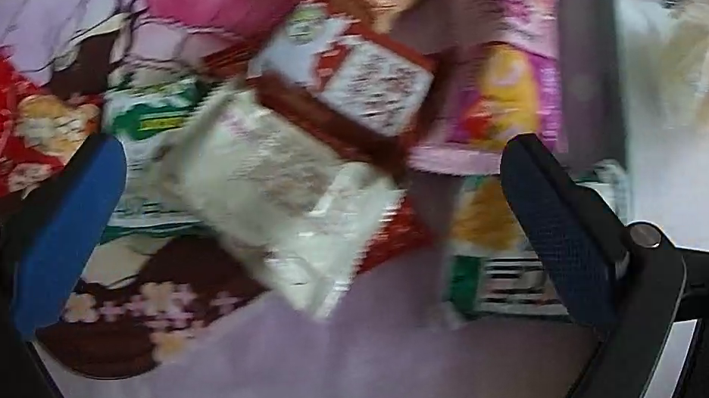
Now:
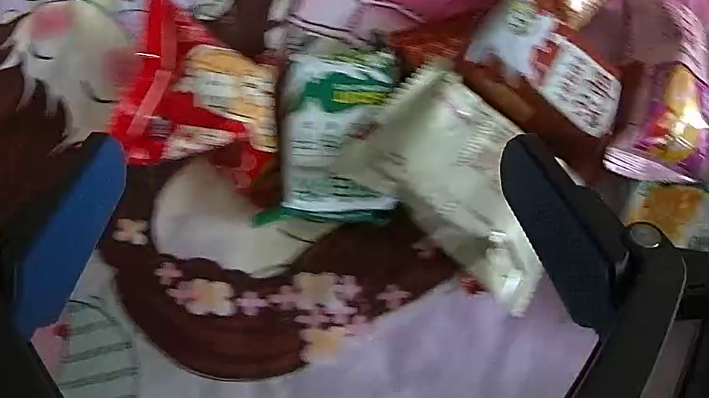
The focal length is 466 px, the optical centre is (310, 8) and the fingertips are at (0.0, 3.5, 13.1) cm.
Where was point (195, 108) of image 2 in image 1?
[26, 149]
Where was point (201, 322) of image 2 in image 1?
[74, 329]
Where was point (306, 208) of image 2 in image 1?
[127, 225]
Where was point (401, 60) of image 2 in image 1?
[205, 84]
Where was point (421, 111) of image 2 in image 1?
[203, 131]
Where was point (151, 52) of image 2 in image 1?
out of view
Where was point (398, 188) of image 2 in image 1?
[181, 204]
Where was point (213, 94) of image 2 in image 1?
[35, 135]
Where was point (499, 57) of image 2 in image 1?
[276, 69]
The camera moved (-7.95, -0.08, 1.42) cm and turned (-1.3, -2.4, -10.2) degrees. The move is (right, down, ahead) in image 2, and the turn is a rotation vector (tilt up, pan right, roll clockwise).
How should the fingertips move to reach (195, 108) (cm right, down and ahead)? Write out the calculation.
In image 1: (26, 149)
Lens distortion: too large to triangulate
Depth by eye ~ 15.1 cm
Right of the camera ~ -3.9 cm
Down from the camera ~ 3.4 cm
From the fingertips = (right, down, depth) - fingertips = (-3.9, 3.4, 15.1) - (0.0, 3.5, 13.1) = (-3.9, -0.1, 2.0) cm
Is that point where the fingertips would close? no
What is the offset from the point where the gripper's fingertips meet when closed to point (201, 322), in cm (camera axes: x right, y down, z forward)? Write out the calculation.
In image 1: (74, 329)
Lens distortion: too large to triangulate
Depth by eye ~ 14.5 cm
Right of the camera ~ -4.2 cm
Down from the camera ~ 12.1 cm
From the fingertips = (right, down, depth) - fingertips = (-4.2, 12.1, 14.5) - (0.0, 3.5, 13.1) = (-4.2, 8.6, 1.4) cm
Is that point where the fingertips would close? no
